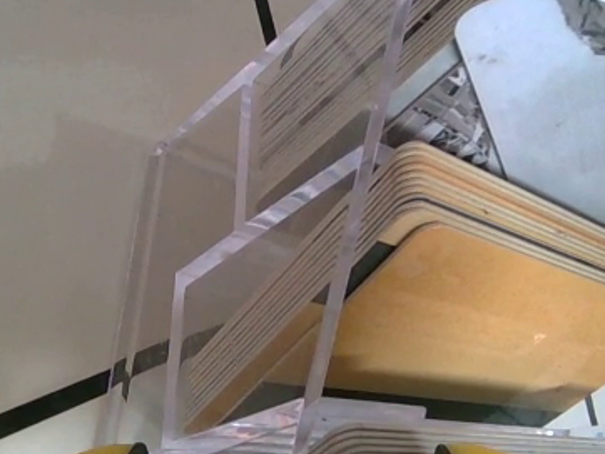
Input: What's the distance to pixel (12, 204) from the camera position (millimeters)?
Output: 109 millimeters.
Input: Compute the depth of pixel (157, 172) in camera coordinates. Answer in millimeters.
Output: 128 millimeters.
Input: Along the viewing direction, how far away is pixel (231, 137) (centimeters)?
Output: 14.0 centimeters.
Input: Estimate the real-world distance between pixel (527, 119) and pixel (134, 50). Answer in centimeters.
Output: 7.5 centimeters.
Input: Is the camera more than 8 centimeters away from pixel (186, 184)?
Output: Yep.
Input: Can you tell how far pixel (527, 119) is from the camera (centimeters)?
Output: 9.3 centimeters.
